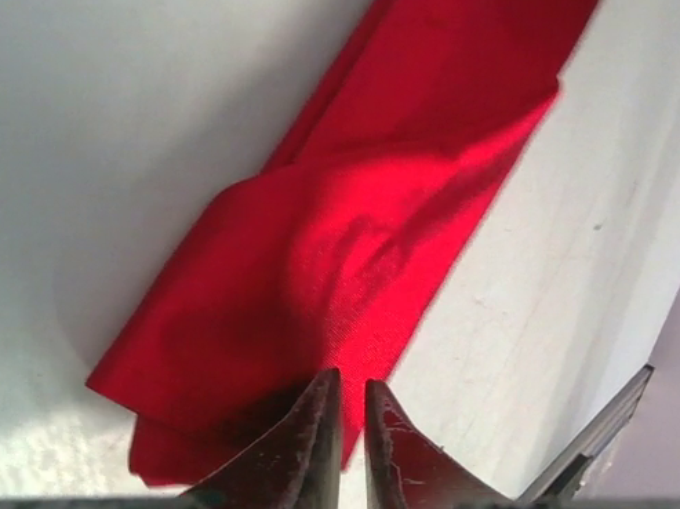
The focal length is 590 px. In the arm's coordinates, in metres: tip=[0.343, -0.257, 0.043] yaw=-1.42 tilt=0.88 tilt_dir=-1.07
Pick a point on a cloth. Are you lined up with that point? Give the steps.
Cloth: at (301, 277)
Spot straight below the gripper: (310, 366)
Offset right in the picture ≈ 0.000 m
Offset up in the picture ≈ 0.026 m
Picture right, in the arm's axes = (cos(yaw), sin(yaw)) = (cos(-1.42), sin(-1.42)) = (0.150, -0.989)
Picture up, in the arm's axes = (-sin(yaw), cos(yaw)) = (0.989, 0.150)
Move = offset right × picture right + offset up × picture up = 0.000 × (0.150, -0.989) + 0.026 × (0.989, 0.150) = (0.026, 0.004) m
Target = tip + move = (0.343, -0.257) + (0.026, 0.004) = (0.369, -0.253) m
Distance to move = √(0.026² + 0.004²) = 0.026 m
Lined up (within 0.02 m)? 0.026 ≥ 0.02, so no
